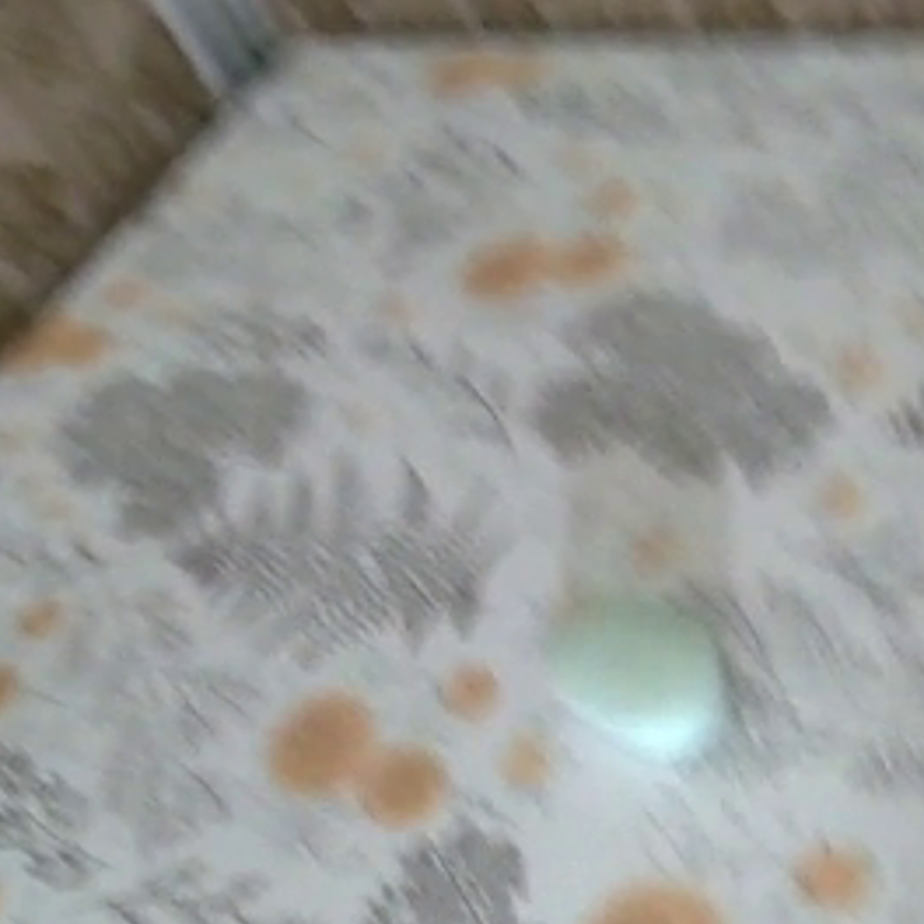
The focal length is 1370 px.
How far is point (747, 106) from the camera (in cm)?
59.4
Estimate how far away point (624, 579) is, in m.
0.463
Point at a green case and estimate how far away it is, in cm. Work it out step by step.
Pixel: (635, 673)
Edge pixels: (559, 630), (725, 713)
Size in the image = sqrt((725 - 559)^2 + (713 - 630)^2) = 186 px
True size: about 5.8 cm
Distance = focal length * true size / size in the image = 1370 * 5.8 / 186 = 42.7 cm
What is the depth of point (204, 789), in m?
0.490
